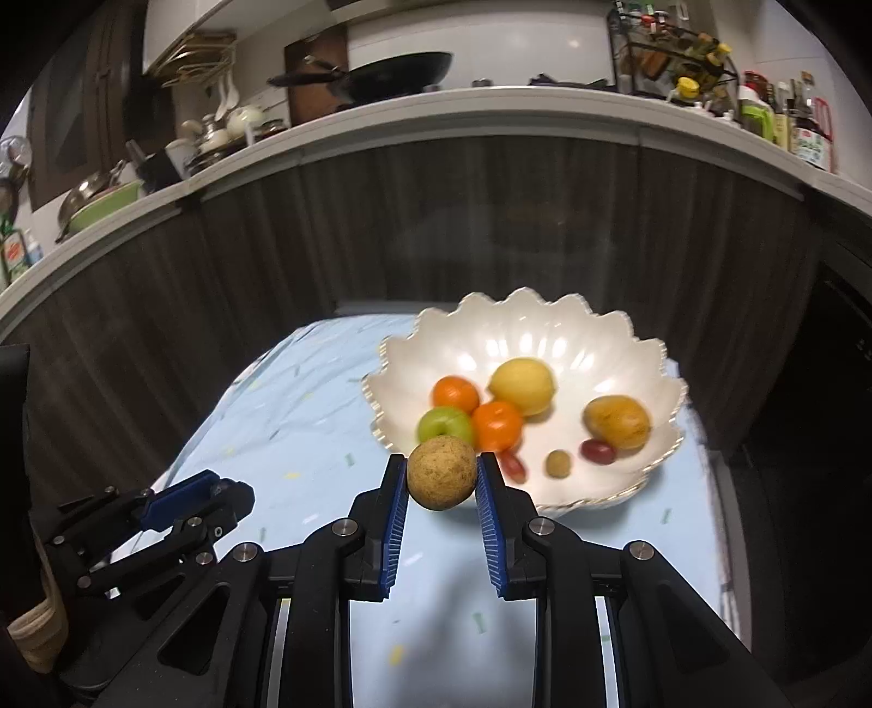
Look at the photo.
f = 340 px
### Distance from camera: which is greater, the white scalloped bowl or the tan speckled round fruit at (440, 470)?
the white scalloped bowl

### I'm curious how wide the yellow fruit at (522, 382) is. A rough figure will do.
around 57 mm

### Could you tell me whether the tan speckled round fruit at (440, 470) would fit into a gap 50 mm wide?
yes

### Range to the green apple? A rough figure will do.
around 263 mm

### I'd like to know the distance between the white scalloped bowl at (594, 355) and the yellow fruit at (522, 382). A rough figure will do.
around 116 mm

